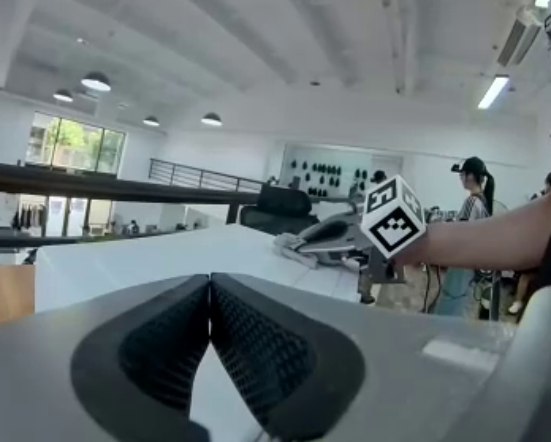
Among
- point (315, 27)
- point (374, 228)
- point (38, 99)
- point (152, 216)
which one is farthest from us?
point (152, 216)

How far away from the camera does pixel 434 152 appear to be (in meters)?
4.629

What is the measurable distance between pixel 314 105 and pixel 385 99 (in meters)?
1.599

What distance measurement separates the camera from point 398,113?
187.15 inches

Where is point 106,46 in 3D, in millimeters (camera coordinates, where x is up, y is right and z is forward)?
(3630, -3530, 3355)

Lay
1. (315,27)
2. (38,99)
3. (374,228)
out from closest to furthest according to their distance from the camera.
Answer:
(374,228) < (315,27) < (38,99)

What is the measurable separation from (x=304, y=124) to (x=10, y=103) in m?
7.758

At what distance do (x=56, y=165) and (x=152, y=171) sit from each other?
114.07 inches

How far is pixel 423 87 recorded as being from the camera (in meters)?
4.454

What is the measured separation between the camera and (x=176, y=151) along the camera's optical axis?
6.077 metres

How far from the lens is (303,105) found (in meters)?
5.286

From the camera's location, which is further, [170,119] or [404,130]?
[170,119]

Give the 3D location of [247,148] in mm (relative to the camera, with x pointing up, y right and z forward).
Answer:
(1805, -656, 5815)

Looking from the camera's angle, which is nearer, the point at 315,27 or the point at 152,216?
the point at 315,27

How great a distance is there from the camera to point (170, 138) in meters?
6.034

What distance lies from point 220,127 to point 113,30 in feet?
11.663

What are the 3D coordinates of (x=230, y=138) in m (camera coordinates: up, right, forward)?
(2.088, -1.113, 5.823)

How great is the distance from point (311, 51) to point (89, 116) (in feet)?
19.442

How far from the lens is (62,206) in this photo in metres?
6.010

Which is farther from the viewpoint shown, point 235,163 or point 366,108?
point 235,163

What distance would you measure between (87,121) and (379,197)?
24.077 ft

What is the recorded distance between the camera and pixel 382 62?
149.53 inches

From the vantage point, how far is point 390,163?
17.632ft
